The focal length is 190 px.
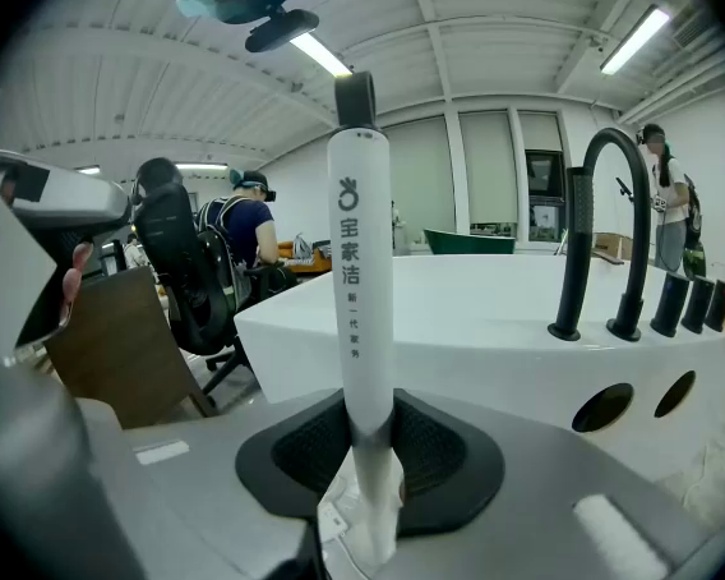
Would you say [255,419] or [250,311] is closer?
[250,311]

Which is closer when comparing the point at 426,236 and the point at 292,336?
the point at 292,336

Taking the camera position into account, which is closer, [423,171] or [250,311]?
[250,311]

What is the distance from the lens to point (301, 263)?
3.350 m

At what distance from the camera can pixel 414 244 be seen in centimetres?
300.6

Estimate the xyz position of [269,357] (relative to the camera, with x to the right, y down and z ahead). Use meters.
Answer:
(-0.189, 0.135, 0.361)

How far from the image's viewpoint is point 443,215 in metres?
2.742

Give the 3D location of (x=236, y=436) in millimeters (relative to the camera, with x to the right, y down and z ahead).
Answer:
(-533, 604, 611)

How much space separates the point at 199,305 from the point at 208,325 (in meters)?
0.095

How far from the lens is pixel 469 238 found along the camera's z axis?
202.0 centimetres

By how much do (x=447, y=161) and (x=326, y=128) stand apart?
2.179m

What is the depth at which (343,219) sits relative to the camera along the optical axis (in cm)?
6.6

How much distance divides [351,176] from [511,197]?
10.995 ft

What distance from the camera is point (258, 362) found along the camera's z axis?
0.395m

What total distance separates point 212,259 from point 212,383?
2.050 ft

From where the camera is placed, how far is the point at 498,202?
2331mm

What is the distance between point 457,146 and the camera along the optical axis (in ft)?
7.408
